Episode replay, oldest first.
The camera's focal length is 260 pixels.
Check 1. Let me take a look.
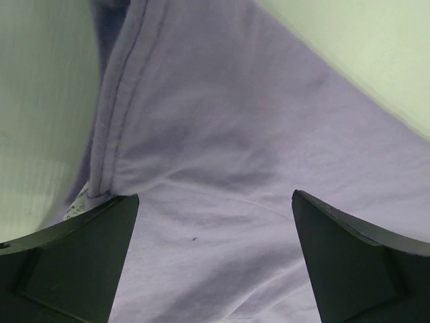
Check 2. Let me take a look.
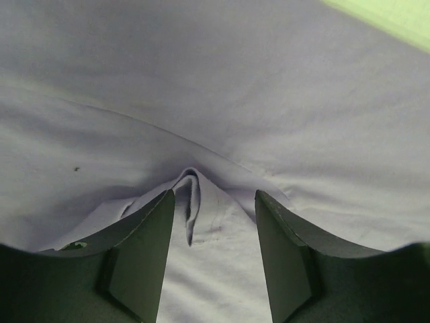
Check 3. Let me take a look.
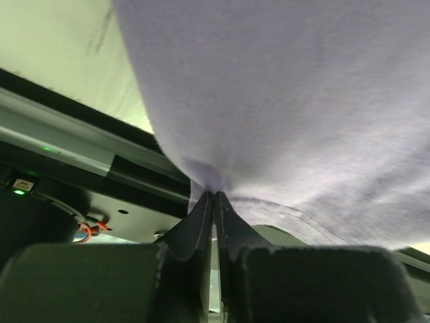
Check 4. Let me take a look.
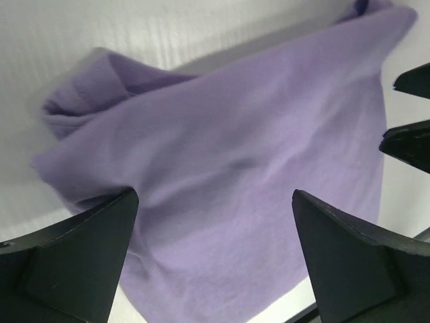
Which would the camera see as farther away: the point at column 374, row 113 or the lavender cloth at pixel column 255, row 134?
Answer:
The point at column 374, row 113
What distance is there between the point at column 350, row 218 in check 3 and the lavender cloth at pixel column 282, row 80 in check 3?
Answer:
9.4 cm
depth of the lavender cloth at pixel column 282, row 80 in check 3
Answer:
8.2 cm
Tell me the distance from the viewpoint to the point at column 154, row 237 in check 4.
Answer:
16.3 cm
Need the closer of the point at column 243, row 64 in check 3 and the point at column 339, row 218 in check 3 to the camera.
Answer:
The point at column 243, row 64 in check 3
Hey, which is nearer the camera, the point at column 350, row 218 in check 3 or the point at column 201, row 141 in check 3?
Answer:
The point at column 201, row 141 in check 3
